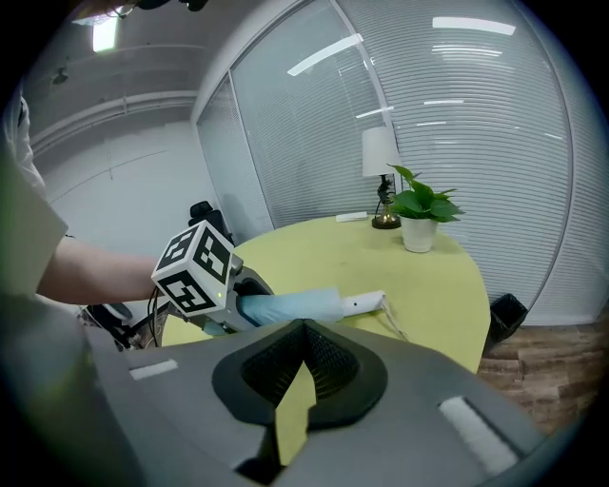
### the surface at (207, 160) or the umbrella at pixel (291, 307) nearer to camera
The umbrella at pixel (291, 307)

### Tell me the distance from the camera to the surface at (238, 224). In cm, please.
181.2 centimetres

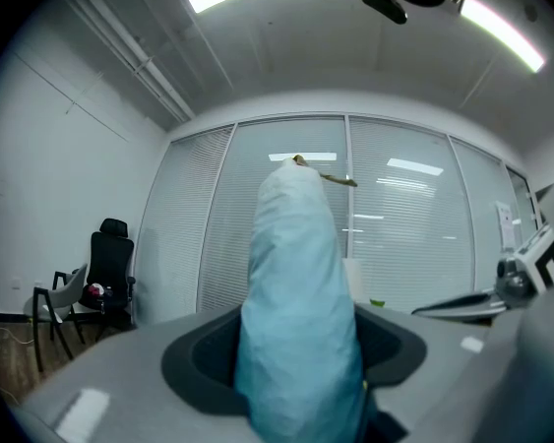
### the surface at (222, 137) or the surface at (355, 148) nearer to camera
The surface at (355, 148)

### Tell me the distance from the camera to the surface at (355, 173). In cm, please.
97.4 centimetres

